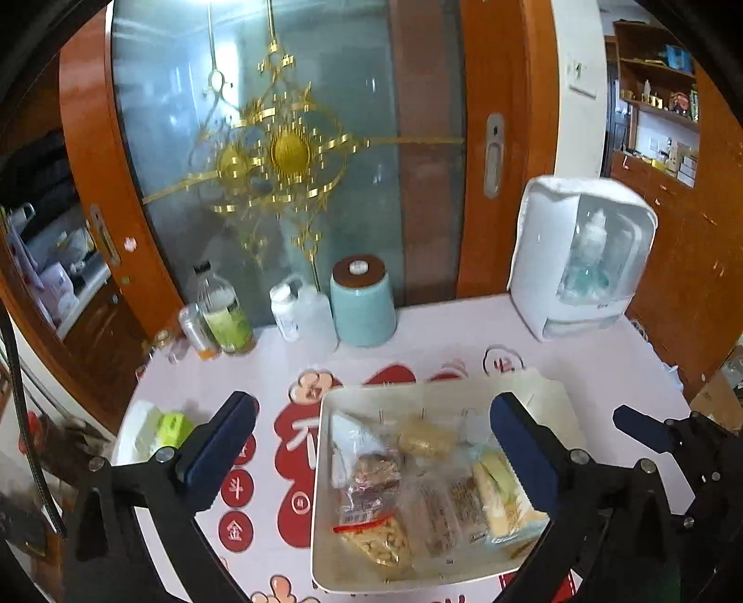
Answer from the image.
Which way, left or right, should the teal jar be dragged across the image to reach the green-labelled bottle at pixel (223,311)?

left

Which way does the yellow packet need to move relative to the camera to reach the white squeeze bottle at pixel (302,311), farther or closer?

farther

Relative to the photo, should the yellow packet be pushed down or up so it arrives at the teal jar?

up

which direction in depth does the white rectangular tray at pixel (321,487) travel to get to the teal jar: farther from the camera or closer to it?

farther

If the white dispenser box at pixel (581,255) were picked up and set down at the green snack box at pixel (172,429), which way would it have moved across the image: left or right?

left

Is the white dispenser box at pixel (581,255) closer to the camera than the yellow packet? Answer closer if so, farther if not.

farther

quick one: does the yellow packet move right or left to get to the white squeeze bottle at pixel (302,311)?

left

